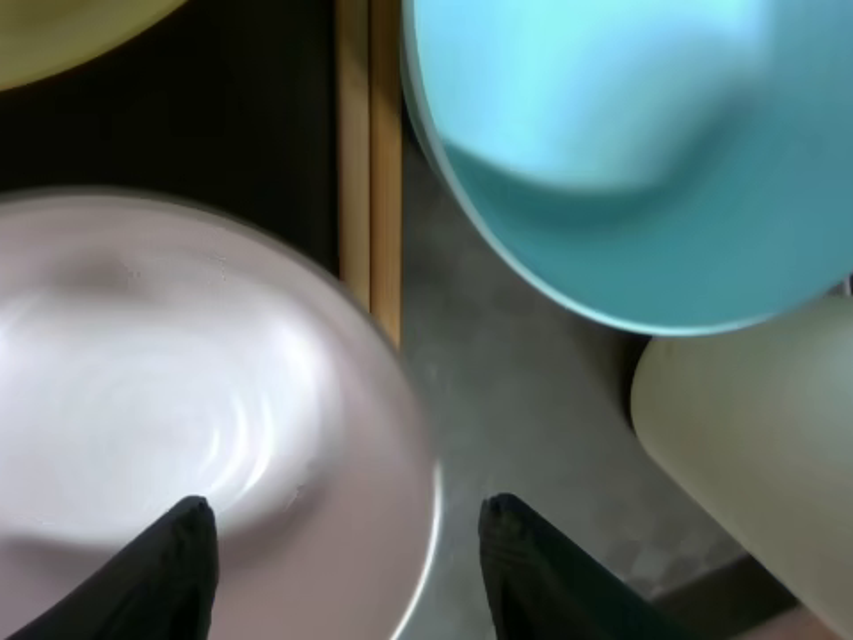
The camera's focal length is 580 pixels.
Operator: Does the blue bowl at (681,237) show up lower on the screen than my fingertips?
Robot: No.
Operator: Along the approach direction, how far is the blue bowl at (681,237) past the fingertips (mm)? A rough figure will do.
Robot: Around 56 millimetres forward.
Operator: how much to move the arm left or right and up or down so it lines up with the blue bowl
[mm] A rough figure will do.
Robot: Shift 78 millimetres right and 32 millimetres up.
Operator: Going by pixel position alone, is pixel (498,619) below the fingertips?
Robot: Yes.
